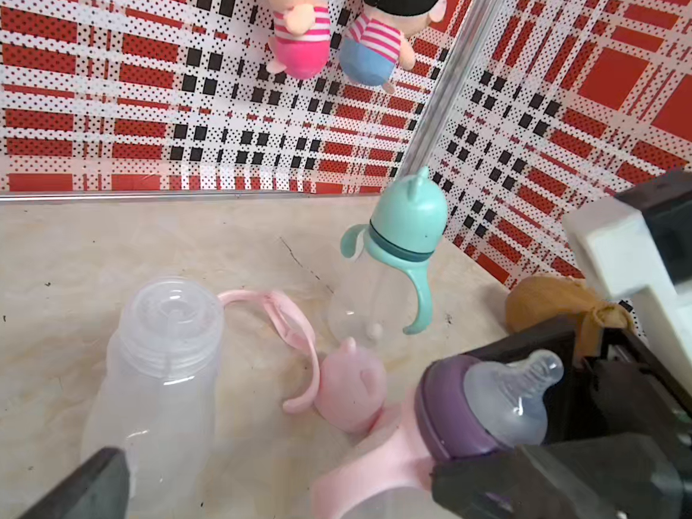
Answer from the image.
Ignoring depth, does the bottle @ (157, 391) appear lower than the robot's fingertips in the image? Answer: no
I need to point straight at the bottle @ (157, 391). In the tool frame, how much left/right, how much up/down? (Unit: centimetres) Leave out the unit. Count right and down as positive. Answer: -8.0, 6.7
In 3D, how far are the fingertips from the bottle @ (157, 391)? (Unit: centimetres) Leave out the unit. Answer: 13.6
